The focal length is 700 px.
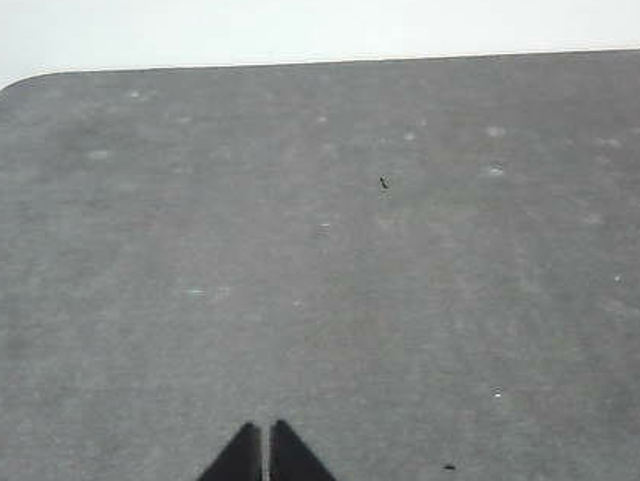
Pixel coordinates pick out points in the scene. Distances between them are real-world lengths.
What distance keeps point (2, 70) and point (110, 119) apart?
181 millimetres

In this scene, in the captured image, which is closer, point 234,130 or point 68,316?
point 68,316

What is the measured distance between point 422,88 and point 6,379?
45.2 centimetres

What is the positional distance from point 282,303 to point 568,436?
0.478 feet

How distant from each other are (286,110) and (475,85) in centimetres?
17.1

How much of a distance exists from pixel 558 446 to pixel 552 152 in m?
0.285

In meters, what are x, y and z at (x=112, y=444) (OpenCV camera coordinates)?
(-0.083, 0.082, 0.273)

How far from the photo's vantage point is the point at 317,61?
0.710 meters

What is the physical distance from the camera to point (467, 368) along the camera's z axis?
31.3 centimetres

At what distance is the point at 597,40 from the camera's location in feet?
2.351

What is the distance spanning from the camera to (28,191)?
18.61 inches

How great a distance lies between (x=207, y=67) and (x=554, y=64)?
1.087ft

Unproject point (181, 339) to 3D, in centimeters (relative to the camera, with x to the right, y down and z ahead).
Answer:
(-6.6, 4.8, 33.1)

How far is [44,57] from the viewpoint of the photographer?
2.244ft

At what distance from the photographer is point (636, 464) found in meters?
0.267

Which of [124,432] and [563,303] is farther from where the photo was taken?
[563,303]

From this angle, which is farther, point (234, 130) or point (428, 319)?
point (234, 130)

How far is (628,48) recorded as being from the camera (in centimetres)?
72.2

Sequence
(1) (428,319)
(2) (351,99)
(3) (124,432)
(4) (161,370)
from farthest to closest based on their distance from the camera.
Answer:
(2) (351,99), (1) (428,319), (4) (161,370), (3) (124,432)

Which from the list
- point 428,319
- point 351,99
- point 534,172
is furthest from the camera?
point 351,99

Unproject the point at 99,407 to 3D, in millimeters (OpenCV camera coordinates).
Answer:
(-94, 71, 292)

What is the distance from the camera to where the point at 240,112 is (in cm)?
60.0

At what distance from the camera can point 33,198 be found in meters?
0.463
